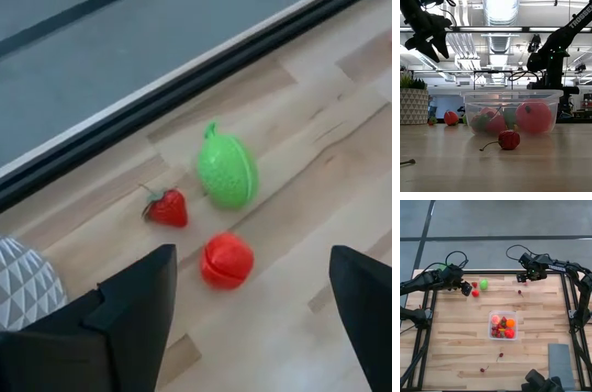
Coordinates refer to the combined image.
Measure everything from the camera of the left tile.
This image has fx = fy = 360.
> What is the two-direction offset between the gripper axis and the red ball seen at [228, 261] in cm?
Translate 0.7 centimeters left and 8.5 centimeters down.
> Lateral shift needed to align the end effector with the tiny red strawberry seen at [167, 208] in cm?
Estimate: 5.7 centimeters left.
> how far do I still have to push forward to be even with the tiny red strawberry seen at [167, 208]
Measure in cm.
Approx. 18.4 centimeters.
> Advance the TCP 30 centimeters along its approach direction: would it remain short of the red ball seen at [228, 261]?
No.
